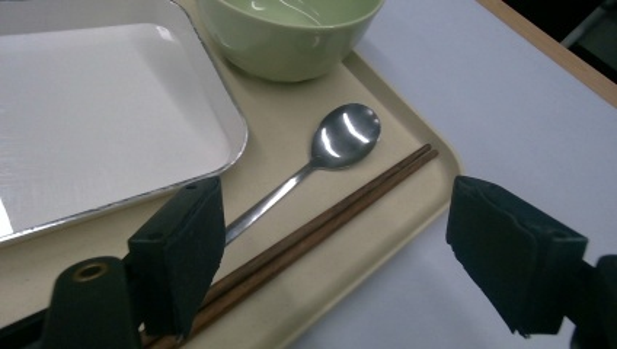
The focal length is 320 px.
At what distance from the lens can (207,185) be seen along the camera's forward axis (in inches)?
3.49

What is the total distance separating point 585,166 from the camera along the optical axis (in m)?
0.26

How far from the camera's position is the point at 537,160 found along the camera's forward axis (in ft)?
0.81

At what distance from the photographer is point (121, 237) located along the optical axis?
5.85 inches

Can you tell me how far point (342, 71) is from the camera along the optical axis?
0.790 feet

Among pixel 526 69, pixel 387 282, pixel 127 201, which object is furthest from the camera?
pixel 526 69

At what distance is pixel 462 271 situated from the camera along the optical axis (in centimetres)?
18.2

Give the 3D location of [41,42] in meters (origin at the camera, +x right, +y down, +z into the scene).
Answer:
(-0.165, -0.082, 0.194)

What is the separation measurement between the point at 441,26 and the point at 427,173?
18.7 cm

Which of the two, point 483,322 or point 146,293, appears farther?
point 483,322

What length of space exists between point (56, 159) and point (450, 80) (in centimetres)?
28.5

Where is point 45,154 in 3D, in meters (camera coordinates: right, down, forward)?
(-0.133, -0.011, 0.160)

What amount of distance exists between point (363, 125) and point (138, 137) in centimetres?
13.1

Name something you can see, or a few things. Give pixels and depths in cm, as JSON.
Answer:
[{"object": "chopsticks", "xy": [349, 208], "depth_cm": 17.6}, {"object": "spoon", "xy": [342, 137], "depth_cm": 19.3}]

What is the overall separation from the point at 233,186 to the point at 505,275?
0.440 feet

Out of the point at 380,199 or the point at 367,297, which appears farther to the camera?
the point at 380,199

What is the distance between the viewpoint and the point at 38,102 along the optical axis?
173mm

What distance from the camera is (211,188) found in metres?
0.09
